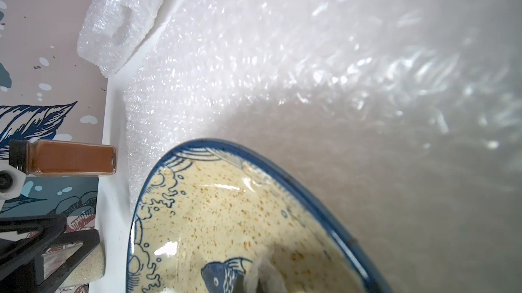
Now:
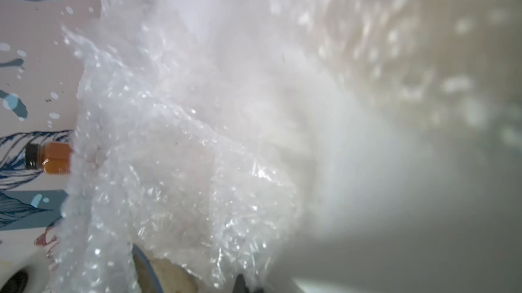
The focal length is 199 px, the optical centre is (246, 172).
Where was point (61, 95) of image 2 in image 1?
[53, 62]
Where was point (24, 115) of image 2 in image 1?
[8, 84]
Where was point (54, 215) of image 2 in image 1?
[49, 206]
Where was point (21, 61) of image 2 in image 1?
[1, 15]
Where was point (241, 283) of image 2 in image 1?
on the gripper
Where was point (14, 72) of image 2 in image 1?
out of view
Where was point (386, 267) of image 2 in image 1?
out of view
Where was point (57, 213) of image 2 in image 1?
[52, 203]
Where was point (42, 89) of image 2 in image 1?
[29, 53]
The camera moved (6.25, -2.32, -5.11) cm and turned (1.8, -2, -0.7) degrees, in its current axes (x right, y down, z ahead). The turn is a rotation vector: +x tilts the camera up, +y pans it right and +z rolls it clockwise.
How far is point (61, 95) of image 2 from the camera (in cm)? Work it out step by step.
In image 1: (53, 62)
Lens distortion: small, but non-square pixels can throw off triangulation
Depth by eye: about 41.9 cm
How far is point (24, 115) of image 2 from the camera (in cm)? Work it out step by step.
In image 1: (8, 84)
Lens distortion: small, but non-square pixels can throw off triangulation
Depth by eye: about 39.4 cm
